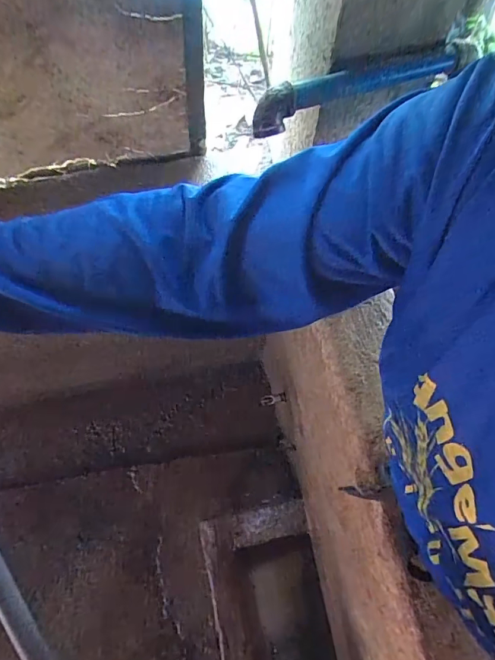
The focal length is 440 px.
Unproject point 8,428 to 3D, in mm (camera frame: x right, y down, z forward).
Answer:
(-794, 328, 1443)

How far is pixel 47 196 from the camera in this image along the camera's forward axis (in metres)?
0.723

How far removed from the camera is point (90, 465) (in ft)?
4.536

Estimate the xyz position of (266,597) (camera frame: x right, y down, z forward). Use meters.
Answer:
(0.056, 0.770, 1.253)

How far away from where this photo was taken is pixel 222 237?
1.008 ft

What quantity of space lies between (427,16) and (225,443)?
1.304 meters

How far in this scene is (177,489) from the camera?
134.6 cm

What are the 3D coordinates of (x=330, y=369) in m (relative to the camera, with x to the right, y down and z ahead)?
(0.114, 0.054, 0.594)

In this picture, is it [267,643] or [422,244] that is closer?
[422,244]

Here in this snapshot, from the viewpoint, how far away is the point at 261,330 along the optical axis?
1.217 feet

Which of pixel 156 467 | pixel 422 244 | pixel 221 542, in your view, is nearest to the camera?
pixel 422 244

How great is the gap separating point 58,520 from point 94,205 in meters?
1.204

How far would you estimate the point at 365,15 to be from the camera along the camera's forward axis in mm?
335

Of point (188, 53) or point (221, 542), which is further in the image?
point (221, 542)

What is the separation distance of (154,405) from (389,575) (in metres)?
1.046

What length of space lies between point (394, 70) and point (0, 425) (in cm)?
153.6

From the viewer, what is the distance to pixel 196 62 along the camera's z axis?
52.4 centimetres

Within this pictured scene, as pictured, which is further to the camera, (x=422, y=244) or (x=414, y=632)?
(x=414, y=632)

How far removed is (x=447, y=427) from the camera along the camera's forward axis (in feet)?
0.955

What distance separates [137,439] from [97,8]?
1.227 m

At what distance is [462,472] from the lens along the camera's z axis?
28.1 centimetres

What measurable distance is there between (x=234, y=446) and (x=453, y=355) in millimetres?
1276

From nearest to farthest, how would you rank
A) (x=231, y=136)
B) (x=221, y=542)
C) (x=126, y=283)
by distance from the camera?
(x=126, y=283), (x=221, y=542), (x=231, y=136)
